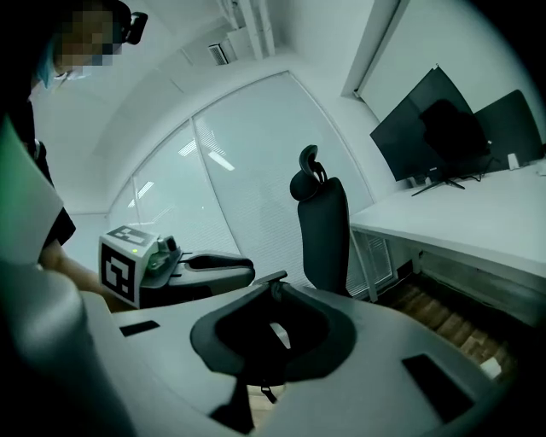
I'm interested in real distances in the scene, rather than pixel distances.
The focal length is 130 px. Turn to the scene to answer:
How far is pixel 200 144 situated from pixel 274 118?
79.6 centimetres

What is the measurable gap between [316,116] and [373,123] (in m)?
0.567

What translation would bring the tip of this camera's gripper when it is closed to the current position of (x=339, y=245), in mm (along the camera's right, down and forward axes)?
(205, 27, 255)

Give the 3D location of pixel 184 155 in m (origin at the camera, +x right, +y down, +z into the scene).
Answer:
(-0.971, -0.685, 1.150)

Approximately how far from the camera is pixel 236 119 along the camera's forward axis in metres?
1.067

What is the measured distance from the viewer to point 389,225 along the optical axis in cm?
42.3

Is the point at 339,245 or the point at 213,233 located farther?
the point at 213,233

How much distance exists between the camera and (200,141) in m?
1.124

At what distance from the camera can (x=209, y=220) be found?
3.675ft

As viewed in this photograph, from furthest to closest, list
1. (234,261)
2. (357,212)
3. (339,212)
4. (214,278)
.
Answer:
(357,212)
(339,212)
(234,261)
(214,278)

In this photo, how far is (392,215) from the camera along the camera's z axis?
1.618ft

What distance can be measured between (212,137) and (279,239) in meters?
1.190

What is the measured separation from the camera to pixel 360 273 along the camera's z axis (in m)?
0.942

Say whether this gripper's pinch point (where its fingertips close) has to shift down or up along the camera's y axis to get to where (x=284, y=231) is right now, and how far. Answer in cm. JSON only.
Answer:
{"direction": "down", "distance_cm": 5.1}

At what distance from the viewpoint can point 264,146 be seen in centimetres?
104.2

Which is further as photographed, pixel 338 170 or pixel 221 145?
pixel 221 145

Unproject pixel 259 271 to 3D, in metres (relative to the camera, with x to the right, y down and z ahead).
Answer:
(-0.128, 0.461, 1.075)

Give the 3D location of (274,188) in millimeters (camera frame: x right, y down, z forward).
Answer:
(-2, -253, 1043)

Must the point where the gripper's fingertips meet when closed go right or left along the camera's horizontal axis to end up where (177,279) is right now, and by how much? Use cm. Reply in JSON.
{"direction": "left", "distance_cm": 10.4}

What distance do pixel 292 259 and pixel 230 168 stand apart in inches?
37.87

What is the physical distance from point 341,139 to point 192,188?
147.3 centimetres

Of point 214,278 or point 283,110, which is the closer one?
point 214,278

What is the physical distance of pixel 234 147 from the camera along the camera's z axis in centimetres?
107.7

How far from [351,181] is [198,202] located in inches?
54.70

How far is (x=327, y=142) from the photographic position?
0.978m

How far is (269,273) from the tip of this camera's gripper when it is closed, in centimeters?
104.5

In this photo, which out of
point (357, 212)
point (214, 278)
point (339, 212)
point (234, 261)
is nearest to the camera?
point (214, 278)
